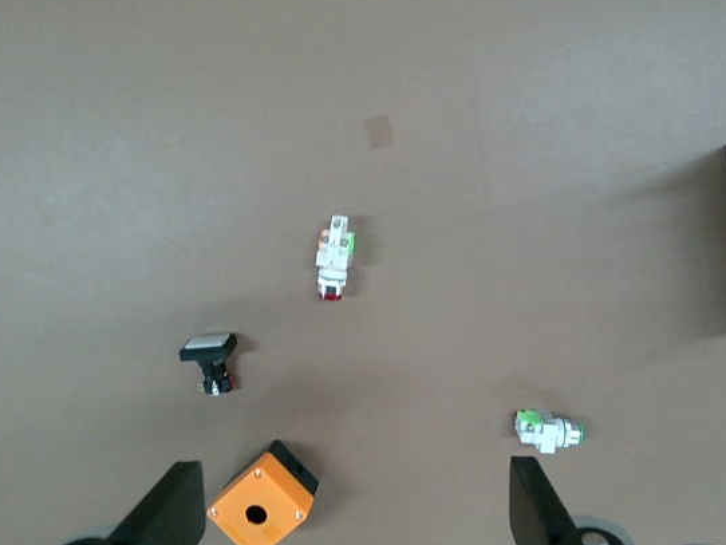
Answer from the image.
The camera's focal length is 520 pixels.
distance from camera to pixel (275, 478)? I need it in cm. Reply in plain English.
=> Depth: 51.7 cm.
What's the distance from my viewpoint to pixel (551, 129)? I need it in cm. Reply in plain English.
=> Around 49.5 cm.
What's the distance to pixel (438, 256) from the camera position? I need it in cm. Reply in plain English.
=> I'd say 52.5 cm.
What's the distance to pixel (670, 466) from the camera position? I need it in cm. Reply in plain English.
=> 52.9 cm, roughly.
